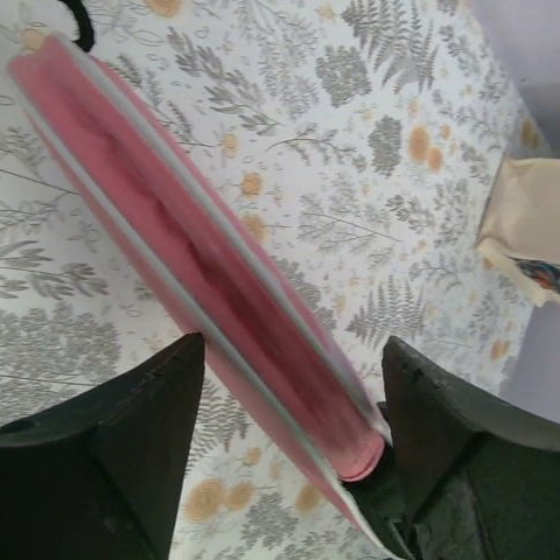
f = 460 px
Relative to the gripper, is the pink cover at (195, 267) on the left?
yep
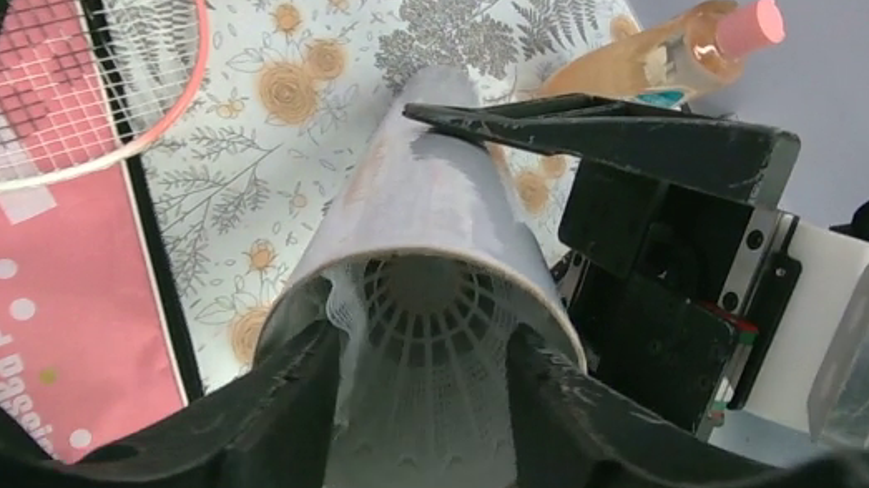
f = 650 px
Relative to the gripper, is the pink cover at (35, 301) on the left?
yep
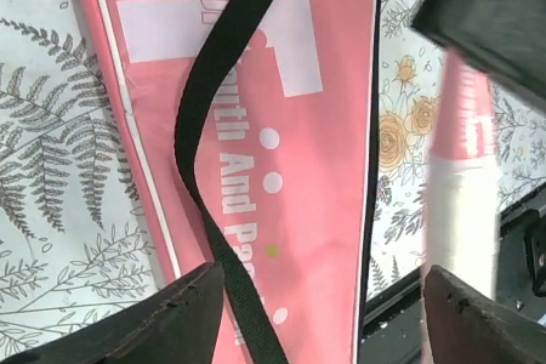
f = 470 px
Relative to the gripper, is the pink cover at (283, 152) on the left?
yep
